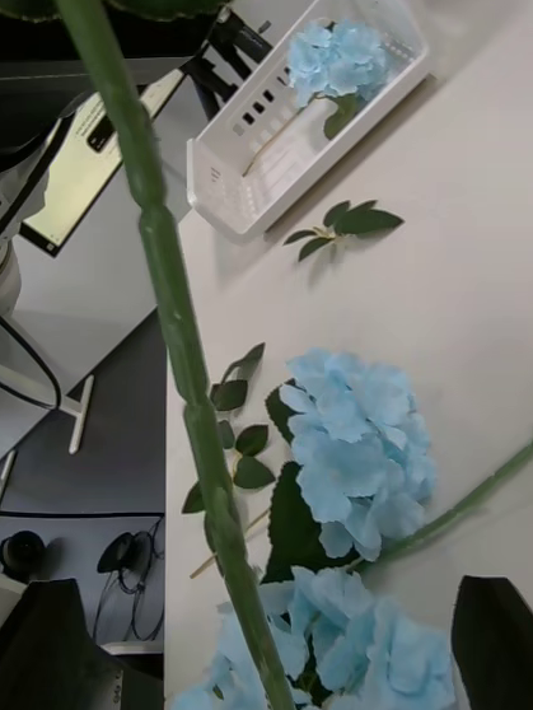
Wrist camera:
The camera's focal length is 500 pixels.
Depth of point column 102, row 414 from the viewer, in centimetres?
~289.8 centimetres
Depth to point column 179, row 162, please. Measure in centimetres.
~230.1 centimetres
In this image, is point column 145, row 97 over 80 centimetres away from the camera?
Yep
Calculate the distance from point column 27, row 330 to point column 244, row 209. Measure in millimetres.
~2563 millimetres
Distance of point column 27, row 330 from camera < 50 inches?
Nope
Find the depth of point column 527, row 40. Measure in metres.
~0.518 metres
